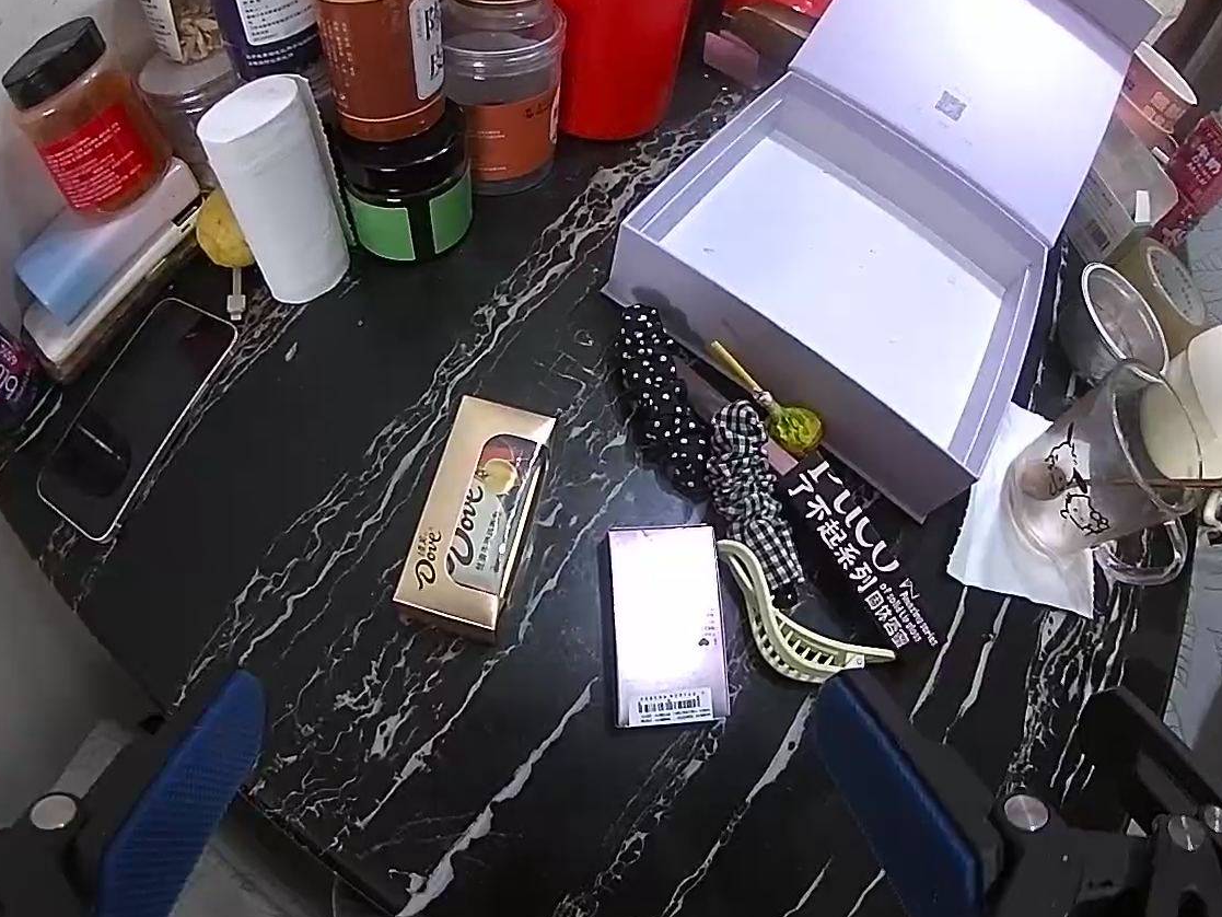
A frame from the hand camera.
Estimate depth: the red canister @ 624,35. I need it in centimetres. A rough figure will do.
34 cm, roughly.
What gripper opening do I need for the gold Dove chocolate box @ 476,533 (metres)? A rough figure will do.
I'd estimate 0.05 m.
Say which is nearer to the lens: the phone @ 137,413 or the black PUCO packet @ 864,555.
Going with the black PUCO packet.
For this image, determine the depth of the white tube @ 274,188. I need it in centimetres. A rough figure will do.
28 cm from the camera.
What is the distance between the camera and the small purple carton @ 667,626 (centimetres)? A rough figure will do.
It's roughly 29 cm from the lens.
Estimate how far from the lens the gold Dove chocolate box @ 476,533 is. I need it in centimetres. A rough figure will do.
Depth: 28 cm.
